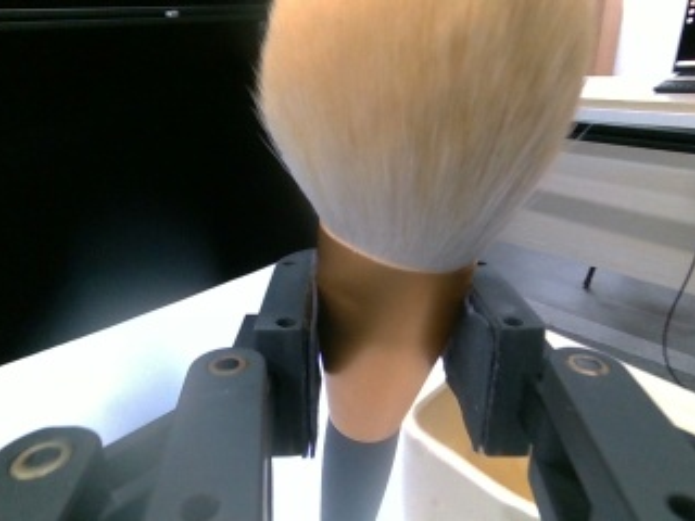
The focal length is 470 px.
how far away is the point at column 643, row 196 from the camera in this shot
Around 1.275 m.
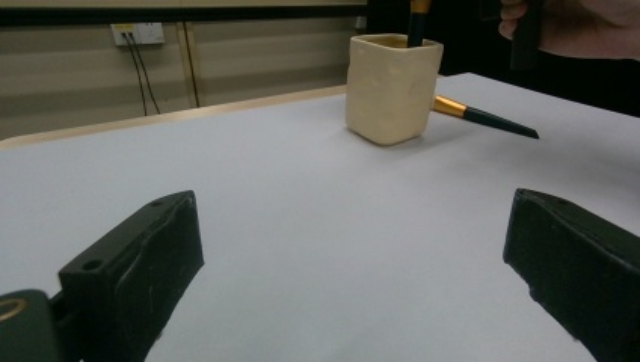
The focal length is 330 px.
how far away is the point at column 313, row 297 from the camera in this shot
Around 0.202 m.
